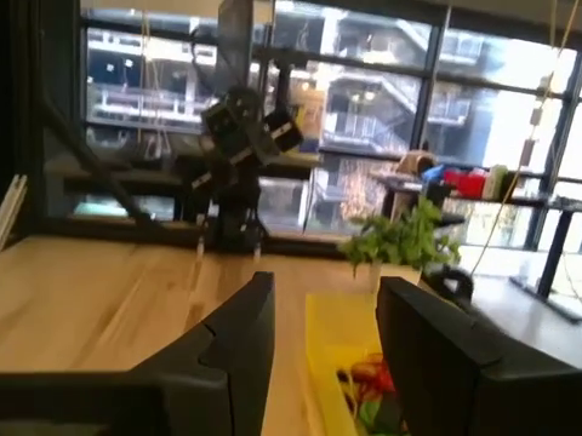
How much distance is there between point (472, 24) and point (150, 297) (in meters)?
3.870

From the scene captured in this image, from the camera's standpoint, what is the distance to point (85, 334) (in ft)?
1.435

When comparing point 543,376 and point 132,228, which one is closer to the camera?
point 543,376

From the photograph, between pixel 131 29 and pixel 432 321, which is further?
pixel 131 29

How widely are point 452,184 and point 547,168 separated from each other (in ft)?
6.551

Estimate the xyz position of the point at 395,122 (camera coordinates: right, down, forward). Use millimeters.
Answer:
(963, -873, 3587)

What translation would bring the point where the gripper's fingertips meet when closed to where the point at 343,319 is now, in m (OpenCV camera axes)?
(0.051, 0.102, 0.357)

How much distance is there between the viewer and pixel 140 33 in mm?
3191

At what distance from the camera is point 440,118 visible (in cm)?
360.6

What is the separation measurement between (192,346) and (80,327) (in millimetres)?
458

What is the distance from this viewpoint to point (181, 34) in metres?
3.210

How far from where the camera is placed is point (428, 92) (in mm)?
3550

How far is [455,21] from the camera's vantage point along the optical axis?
3.424m

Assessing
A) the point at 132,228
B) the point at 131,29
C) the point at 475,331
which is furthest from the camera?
the point at 131,29

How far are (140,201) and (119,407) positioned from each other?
3.784 ft

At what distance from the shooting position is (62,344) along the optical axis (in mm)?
413

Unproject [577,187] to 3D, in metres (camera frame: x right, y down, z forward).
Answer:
(2.866, -0.309, 3.848)

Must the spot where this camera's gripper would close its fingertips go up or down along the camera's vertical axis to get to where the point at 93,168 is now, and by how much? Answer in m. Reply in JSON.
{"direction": "up", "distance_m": 0.109}

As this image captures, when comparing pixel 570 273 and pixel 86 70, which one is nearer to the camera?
pixel 86 70

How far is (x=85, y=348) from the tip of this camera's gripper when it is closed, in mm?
399

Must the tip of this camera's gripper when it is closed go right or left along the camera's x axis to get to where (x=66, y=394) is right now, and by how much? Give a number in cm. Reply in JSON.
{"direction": "left", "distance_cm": 3.2}

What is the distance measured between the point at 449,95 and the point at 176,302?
3.645 m

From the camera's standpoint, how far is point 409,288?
0.091 m

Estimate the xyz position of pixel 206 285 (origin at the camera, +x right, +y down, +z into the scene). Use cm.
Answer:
(-12.9, 10.3, 60.4)

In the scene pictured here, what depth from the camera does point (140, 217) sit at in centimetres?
75.7

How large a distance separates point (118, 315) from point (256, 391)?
465 mm

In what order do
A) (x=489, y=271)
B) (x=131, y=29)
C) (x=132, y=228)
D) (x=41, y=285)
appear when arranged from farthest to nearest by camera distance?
1. (x=489, y=271)
2. (x=131, y=29)
3. (x=132, y=228)
4. (x=41, y=285)
